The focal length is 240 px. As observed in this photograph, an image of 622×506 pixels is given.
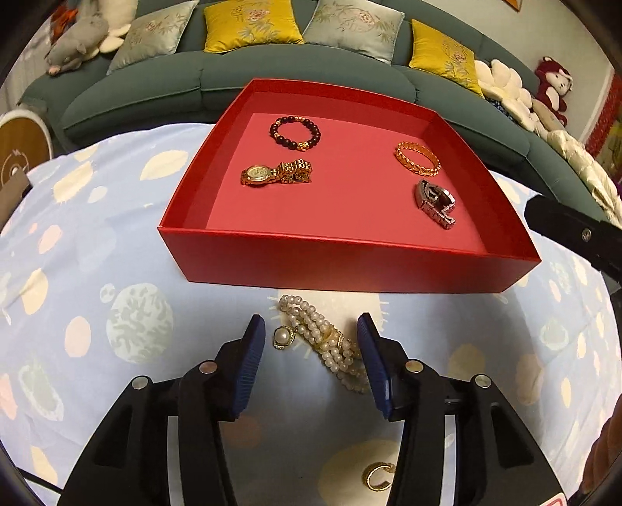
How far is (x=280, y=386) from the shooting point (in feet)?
0.35

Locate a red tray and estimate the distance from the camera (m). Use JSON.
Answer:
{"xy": [350, 265], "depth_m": 0.114}

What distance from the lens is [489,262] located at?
0.375 ft

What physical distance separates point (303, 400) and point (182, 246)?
0.09 metres

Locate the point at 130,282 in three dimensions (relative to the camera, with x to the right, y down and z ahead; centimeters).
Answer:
(-11.7, 1.3, 12.3)

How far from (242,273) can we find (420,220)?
0.487 feet

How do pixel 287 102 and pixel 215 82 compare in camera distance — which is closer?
pixel 287 102

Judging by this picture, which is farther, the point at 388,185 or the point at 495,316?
the point at 388,185

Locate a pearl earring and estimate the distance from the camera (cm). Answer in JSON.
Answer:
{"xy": [282, 338], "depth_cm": 12.0}

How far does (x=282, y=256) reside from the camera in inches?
4.20

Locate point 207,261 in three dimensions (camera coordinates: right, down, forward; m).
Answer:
(-0.051, 0.000, 0.110)

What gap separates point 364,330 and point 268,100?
27.5 centimetres

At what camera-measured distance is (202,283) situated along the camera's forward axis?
13.1 centimetres

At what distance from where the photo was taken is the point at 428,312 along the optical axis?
0.14 metres

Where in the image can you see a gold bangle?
(418, 159)

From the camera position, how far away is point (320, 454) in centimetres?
9.0

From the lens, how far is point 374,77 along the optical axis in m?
0.59

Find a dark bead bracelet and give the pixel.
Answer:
[296,132]

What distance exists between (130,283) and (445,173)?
31.7 cm

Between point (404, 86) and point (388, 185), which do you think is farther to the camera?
point (404, 86)

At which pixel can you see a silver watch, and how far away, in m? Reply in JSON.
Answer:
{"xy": [435, 202], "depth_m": 0.189}

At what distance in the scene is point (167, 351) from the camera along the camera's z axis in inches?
4.20

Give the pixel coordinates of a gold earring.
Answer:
(377, 477)
